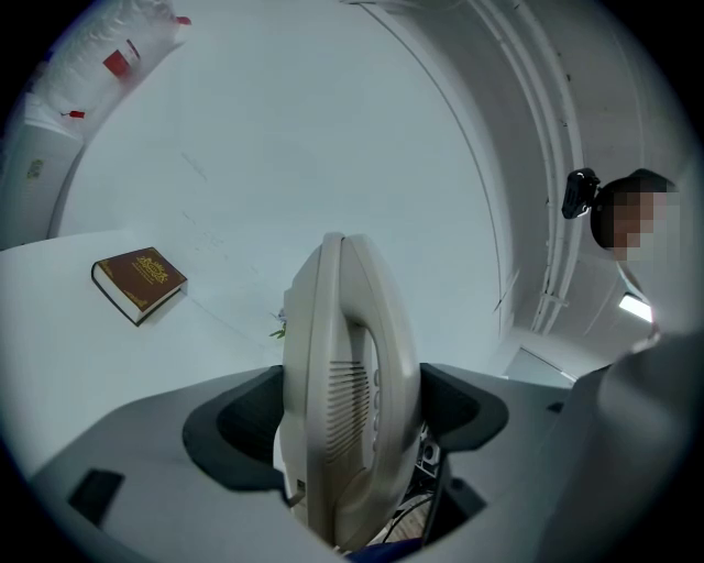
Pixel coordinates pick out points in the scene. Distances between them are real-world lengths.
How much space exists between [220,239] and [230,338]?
300mm

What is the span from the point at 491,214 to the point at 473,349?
1.244 metres

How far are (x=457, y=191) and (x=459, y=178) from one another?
0.076 m

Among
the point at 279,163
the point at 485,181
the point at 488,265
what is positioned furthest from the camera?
the point at 488,265

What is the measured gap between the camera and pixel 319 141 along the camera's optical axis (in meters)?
0.413

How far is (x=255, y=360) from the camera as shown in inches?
18.86

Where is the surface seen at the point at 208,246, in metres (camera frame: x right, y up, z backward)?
(-0.404, 0.098, -0.381)

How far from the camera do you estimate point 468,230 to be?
79.6cm

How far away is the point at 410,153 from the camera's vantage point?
53.8 cm

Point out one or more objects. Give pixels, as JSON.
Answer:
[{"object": "phone", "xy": [347, 384]}]

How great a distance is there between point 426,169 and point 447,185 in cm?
15.2

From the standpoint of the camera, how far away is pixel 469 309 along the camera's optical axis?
3.436 ft

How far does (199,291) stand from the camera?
15.72 inches

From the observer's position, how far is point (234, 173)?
35.4cm

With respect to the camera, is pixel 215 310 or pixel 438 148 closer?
pixel 215 310

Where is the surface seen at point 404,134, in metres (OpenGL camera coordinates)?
(0.207, 0.570, -0.503)

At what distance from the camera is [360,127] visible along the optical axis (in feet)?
1.443

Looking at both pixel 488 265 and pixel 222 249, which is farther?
pixel 488 265
